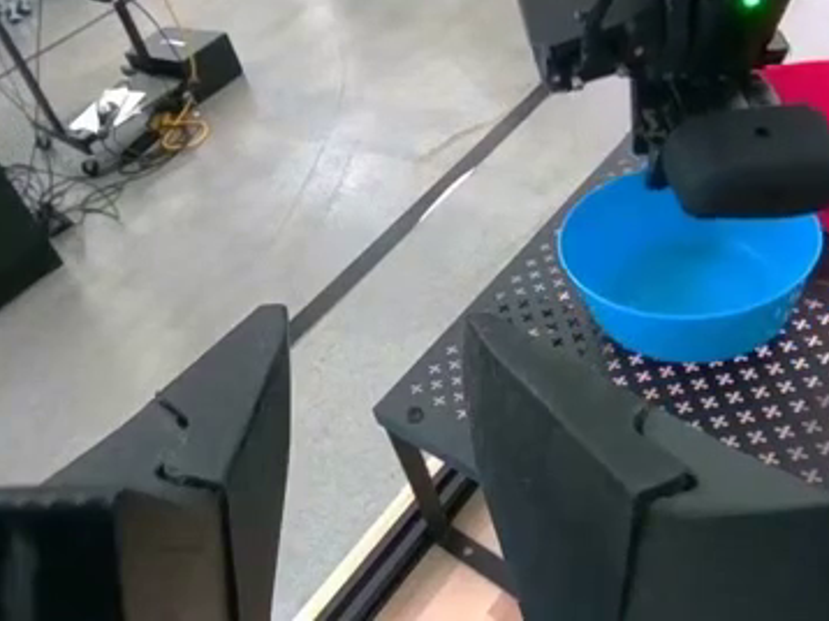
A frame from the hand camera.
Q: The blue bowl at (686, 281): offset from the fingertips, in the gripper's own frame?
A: right: 19 cm / down: 11 cm / forward: 26 cm
